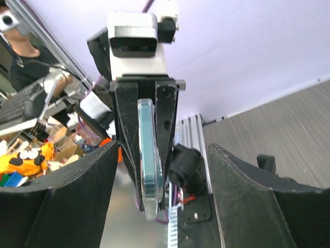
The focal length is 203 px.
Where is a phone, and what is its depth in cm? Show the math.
Position in the image: (148, 165)
Opposite edges: (140, 160), (160, 158)
Size in pixels = sqrt((160 - 140)^2 + (160 - 158)^2) = 20 px
True size: about 1.3 cm
Depth = focal length * true size / size in pixels = 203 * 1.3 / 20 = 13.2 cm
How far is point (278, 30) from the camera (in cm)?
58.2
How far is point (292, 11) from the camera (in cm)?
54.9
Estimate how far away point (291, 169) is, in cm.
46.5
